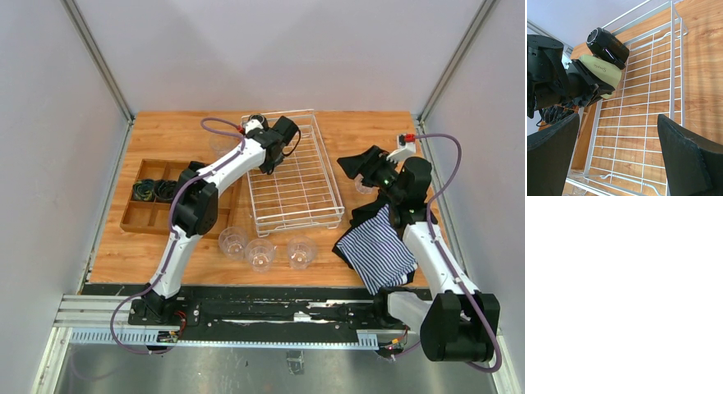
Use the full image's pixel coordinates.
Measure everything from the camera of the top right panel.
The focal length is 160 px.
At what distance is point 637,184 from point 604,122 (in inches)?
8.37

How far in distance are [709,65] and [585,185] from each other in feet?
1.140

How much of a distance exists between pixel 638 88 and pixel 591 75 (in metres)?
0.153

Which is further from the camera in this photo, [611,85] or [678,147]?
[611,85]

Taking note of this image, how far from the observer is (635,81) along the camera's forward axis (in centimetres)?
48.5

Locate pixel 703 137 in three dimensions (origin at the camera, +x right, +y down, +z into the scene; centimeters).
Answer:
(4.4, 2.2, 8.9)

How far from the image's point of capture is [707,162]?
61 mm

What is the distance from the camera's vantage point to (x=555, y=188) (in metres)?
0.100

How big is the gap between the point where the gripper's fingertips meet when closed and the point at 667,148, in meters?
0.053

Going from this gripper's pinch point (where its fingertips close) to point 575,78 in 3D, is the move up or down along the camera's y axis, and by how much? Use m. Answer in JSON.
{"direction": "up", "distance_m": 0.060}

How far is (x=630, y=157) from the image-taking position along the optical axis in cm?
39.9

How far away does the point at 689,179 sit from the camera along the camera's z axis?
0.077 metres

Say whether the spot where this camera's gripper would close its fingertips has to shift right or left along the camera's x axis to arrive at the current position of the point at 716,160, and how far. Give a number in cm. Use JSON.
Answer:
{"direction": "right", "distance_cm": 3.9}

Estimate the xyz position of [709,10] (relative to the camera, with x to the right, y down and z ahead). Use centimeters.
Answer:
(21.8, -22.5, 40.3)

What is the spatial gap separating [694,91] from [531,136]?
0.337m

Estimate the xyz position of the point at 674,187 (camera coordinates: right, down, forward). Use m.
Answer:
(0.031, 0.056, 0.100)

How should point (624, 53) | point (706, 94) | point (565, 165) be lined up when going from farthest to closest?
point (624, 53) → point (706, 94) → point (565, 165)

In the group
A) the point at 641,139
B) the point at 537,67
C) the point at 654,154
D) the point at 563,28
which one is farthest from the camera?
the point at 563,28

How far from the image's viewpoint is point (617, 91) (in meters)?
0.525

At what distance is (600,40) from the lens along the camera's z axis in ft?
1.361

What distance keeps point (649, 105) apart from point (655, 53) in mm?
164

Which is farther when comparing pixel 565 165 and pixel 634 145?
pixel 634 145

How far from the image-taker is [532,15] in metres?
0.739

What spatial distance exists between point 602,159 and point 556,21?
2.173ft

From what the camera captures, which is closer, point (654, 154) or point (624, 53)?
point (654, 154)

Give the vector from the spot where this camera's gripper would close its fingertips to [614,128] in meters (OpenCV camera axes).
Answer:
(-0.023, 0.071, 0.322)

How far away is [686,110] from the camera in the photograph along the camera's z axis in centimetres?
34.8
